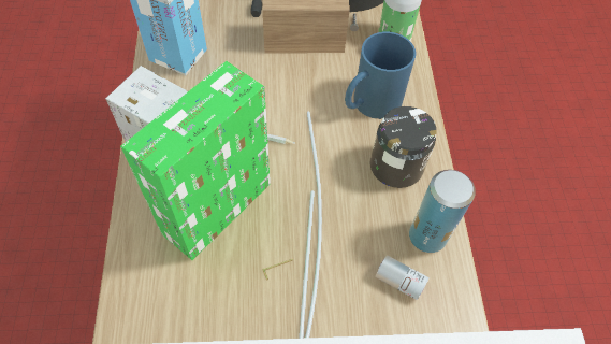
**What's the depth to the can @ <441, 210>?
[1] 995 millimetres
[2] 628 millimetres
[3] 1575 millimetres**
2

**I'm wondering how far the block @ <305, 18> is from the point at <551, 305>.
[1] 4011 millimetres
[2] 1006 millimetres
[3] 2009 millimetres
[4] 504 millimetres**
2

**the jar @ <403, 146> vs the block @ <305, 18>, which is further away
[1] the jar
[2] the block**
2

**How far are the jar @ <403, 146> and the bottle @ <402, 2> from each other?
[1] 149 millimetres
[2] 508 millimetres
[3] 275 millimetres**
3

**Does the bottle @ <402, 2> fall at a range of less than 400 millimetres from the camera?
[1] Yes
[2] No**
2

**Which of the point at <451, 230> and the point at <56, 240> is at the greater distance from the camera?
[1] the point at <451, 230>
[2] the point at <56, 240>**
2

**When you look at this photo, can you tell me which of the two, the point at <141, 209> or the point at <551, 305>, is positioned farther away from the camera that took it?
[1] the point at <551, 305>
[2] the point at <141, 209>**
1

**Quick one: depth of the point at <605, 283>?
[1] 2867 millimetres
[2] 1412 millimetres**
2

